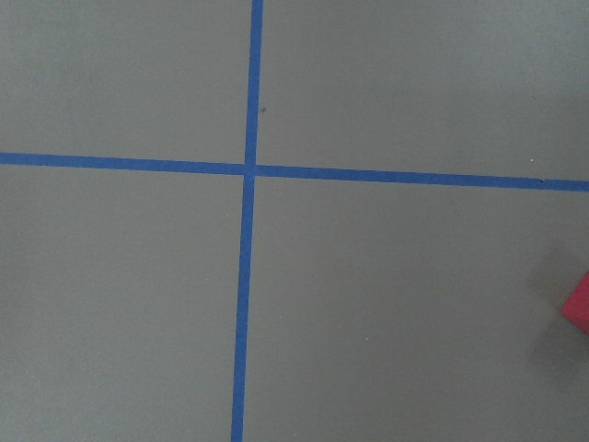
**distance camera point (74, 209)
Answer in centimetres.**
38.3

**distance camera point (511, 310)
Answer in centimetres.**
39.1

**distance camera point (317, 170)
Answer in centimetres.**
39.0

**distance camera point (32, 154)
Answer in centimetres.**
38.3

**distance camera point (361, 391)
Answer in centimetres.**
38.5

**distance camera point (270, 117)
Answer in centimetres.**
39.0

